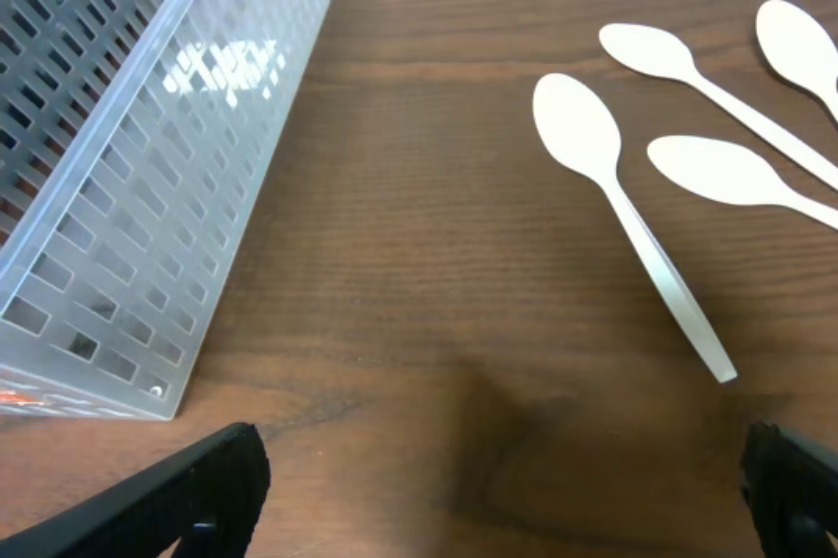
<question>Relative to the TCP, is the white basket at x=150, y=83 off to the right? Write 1 for yes and 0 for no.</question>
<answer>0</answer>
<question>What's the forward offset of the white basket from the fingertips along the tool axis?</question>
<answer>0.116 m</answer>
